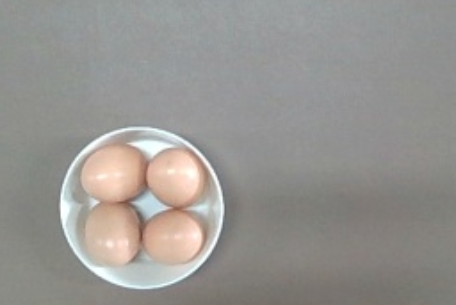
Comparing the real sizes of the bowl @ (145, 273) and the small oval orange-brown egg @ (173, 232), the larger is the bowl.
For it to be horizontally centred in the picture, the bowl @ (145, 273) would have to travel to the right.
